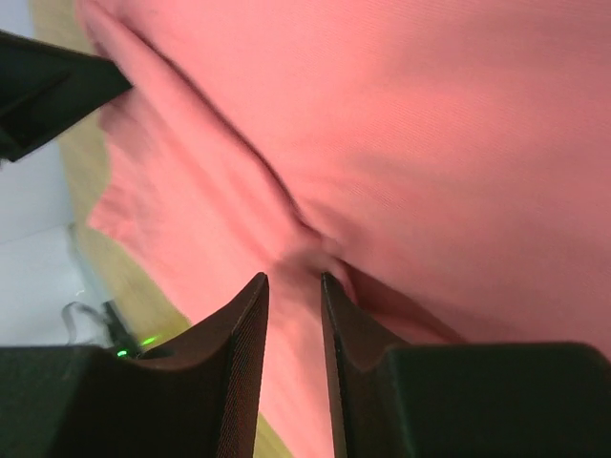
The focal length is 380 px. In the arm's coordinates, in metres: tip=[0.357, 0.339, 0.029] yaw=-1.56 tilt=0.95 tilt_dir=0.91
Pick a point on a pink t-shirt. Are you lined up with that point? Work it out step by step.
Pink t-shirt: at (430, 114)
Where the gripper would land if it went straight down: (304, 275)
Error right in the picture ≈ 0.049 m
Error up in the picture ≈ 0.064 m
Picture right, in the arm's axes = (cos(yaw), sin(yaw)) = (cos(-1.56), sin(-1.56)) = (0.011, -1.000)
Picture up, in the arm's axes = (-sin(yaw), cos(yaw)) = (1.000, 0.011)
Move = error right × picture right + error up × picture up = 0.049 × (0.011, -1.000) + 0.064 × (1.000, 0.011) = (0.065, -0.048) m
New position = tip + move = (0.357, 0.339) + (0.065, -0.048) = (0.422, 0.291) m
Distance to move = √(0.065² + (-0.048)²) = 0.081 m
Lined up (within 0.02 m)? 0.081 ≥ 0.02, so no
